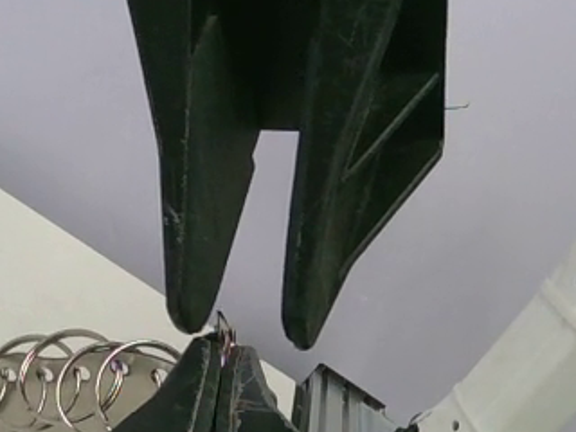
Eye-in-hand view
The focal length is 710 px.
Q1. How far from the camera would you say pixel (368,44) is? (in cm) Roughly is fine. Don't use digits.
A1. fifteen centimetres

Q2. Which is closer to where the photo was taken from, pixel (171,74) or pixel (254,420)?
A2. pixel (254,420)

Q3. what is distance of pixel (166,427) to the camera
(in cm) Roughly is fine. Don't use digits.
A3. nine centimetres

